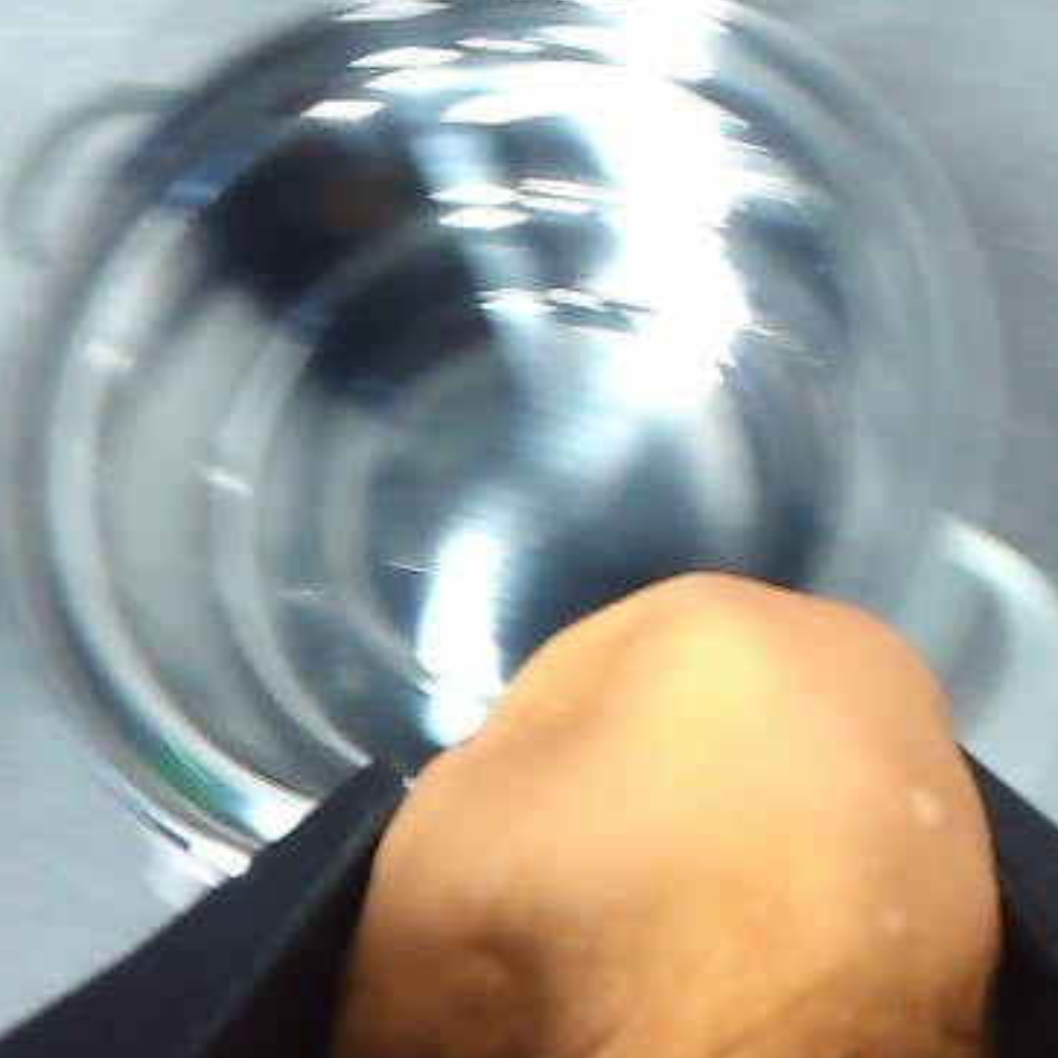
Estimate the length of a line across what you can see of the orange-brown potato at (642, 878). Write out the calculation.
Actual size ≈ 4.4 cm
Edge pixels: (374, 878), (992, 878)
Apparent size = 992 − 374 = 618 px
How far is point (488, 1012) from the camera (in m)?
0.08
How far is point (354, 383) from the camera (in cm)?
42.2
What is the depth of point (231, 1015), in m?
0.08
